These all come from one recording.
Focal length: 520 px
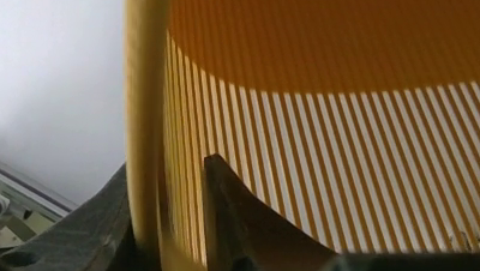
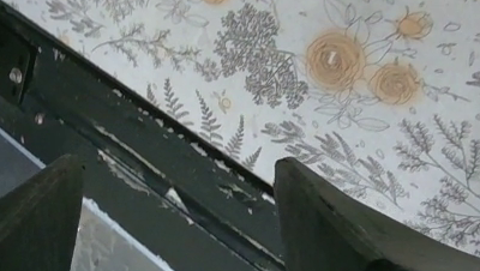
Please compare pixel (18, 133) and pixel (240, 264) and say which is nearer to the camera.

That's pixel (240, 264).

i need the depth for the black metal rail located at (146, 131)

About 44.9 cm from the camera.

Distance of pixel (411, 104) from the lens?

34.6 cm from the camera.

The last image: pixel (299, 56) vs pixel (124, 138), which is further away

Pixel (124, 138), it's more distant.

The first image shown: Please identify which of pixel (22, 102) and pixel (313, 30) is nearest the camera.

Pixel (313, 30) is closest.

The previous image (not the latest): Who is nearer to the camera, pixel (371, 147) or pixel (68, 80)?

Pixel (371, 147), it seems.

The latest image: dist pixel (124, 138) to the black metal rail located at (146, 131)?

Best guess: 2.9 cm.

